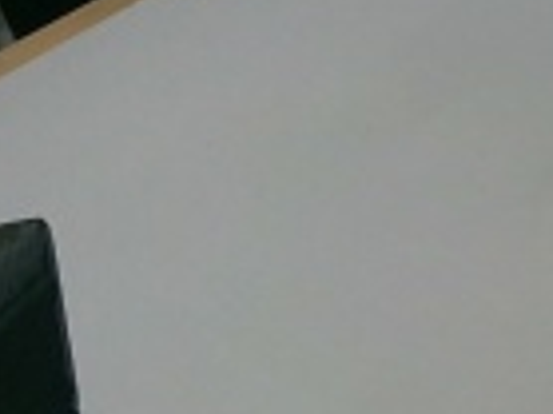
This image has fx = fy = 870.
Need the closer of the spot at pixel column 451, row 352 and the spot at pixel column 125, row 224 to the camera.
The spot at pixel column 451, row 352
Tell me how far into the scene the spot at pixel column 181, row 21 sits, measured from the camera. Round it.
~53 centimeters
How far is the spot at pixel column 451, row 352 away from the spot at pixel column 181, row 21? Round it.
~35 centimeters
